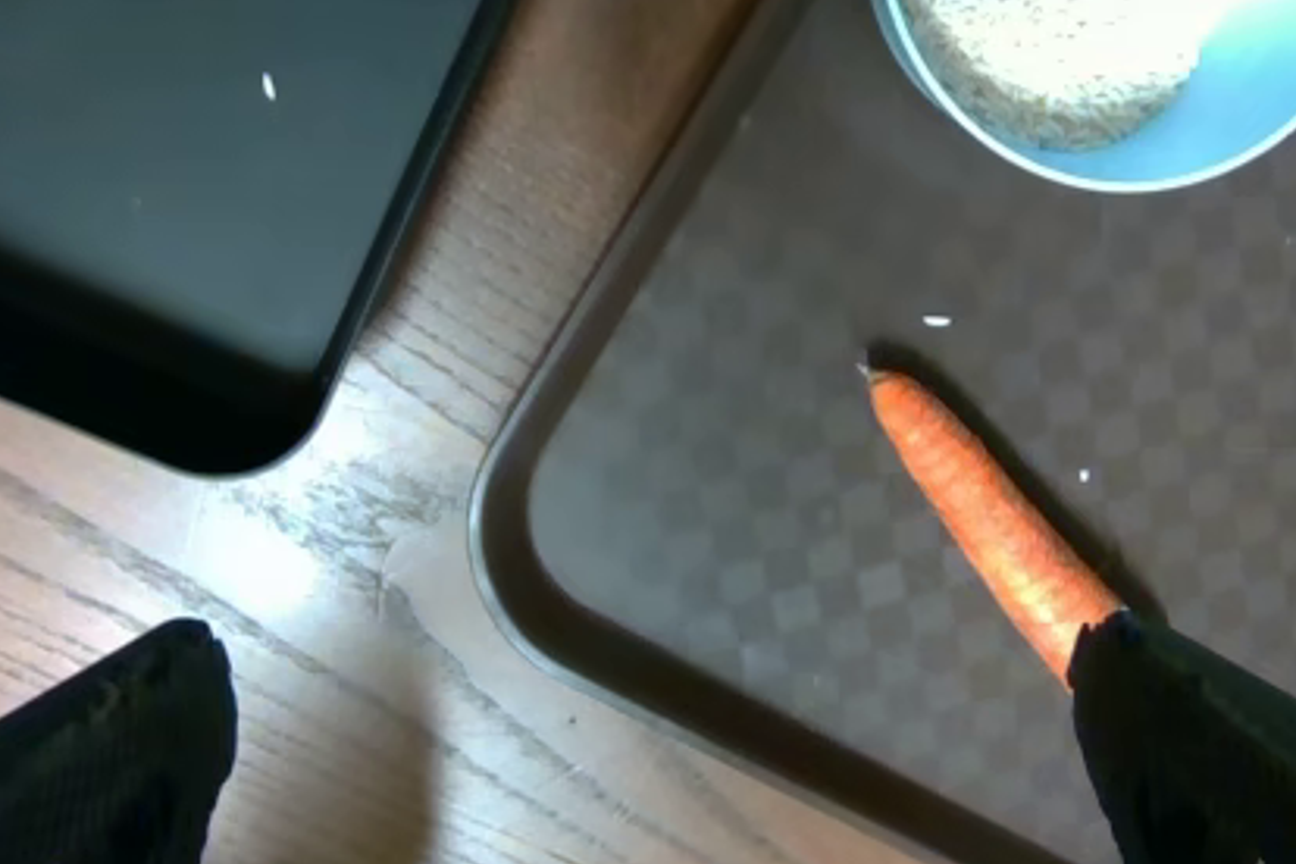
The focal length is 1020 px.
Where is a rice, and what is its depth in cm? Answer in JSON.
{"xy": [1053, 26], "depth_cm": 24.9}
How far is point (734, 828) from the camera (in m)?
0.300
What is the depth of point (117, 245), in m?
0.257
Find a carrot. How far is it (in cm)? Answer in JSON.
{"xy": [1047, 586], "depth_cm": 26.7}
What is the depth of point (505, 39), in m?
0.258
